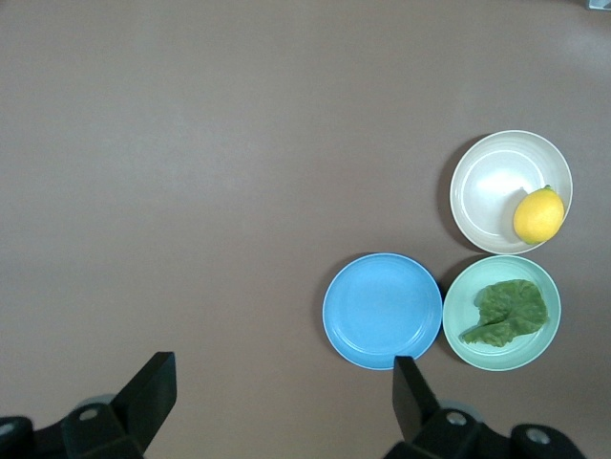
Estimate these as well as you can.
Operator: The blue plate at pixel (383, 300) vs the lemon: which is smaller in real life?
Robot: the lemon
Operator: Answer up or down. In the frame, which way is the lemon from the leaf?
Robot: up
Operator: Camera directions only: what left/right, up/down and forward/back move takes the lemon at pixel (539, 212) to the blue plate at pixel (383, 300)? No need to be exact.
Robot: left 23 cm, then down 15 cm, then forward 6 cm
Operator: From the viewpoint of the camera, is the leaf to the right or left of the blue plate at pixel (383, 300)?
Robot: right
